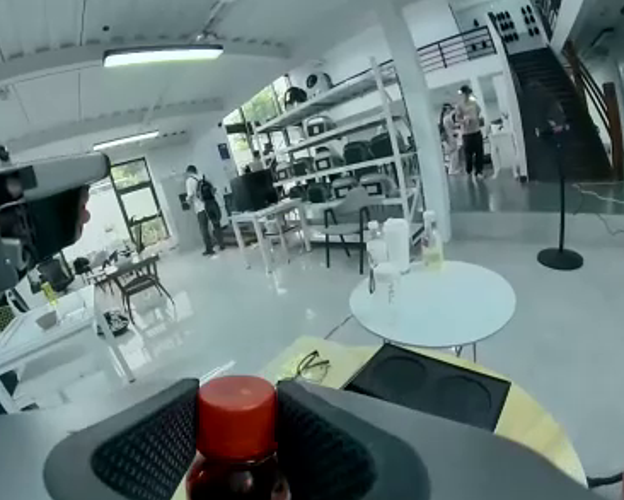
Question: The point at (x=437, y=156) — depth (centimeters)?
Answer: About 277.0 cm from the camera.

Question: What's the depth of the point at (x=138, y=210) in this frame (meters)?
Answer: The camera is 4.516 m from the point at (x=138, y=210).

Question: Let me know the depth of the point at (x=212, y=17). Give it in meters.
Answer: 2.061 m from the camera.

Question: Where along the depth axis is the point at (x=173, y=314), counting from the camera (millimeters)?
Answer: I'd say 2726 mm.

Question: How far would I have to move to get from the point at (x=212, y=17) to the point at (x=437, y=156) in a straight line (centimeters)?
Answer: They're about 276.1 cm apart.

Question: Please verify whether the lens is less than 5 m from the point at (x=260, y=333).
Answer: Yes

